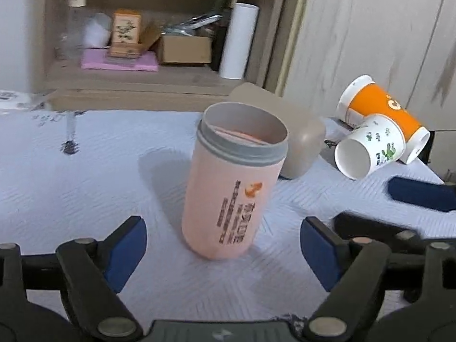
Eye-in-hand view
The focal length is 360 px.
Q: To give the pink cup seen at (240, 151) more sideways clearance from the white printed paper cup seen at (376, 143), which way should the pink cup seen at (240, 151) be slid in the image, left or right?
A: Left.
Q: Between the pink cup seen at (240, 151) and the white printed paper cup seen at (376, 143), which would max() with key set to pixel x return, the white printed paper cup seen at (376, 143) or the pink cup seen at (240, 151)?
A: The white printed paper cup.
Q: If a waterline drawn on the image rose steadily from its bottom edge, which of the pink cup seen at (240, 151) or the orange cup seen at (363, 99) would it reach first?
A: The pink cup.
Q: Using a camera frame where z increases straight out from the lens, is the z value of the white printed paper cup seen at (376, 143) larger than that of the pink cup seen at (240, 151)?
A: Yes.
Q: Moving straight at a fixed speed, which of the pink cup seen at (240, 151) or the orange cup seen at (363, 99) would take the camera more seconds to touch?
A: The orange cup.
